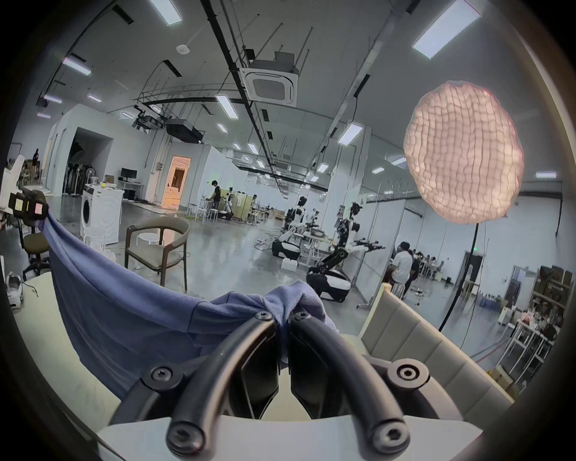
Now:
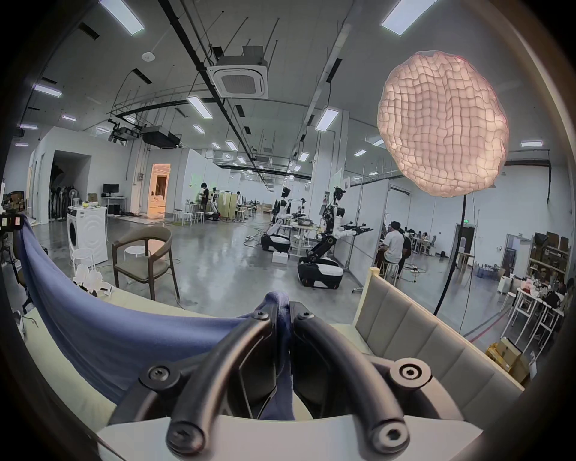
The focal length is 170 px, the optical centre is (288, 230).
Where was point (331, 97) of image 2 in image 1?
[357, 112]
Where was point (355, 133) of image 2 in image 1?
[375, 150]
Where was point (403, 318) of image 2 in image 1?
[410, 333]
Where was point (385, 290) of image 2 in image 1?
[396, 305]
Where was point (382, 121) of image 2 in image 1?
[409, 144]
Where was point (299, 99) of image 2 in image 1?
[325, 111]
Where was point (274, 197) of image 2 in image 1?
[287, 204]
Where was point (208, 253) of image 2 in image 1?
[216, 251]
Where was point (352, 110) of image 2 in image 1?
[374, 127]
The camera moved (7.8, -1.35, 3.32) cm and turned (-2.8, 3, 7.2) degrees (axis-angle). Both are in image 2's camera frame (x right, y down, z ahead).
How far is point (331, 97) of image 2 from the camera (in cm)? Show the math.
In image 1: (357, 112)
Lens distortion: too large to triangulate
Estimated depth ≈ 431.6 cm
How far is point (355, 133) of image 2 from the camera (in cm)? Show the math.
In image 1: (375, 150)
Lens distortion: too large to triangulate
Estimated depth ≈ 578.4 cm
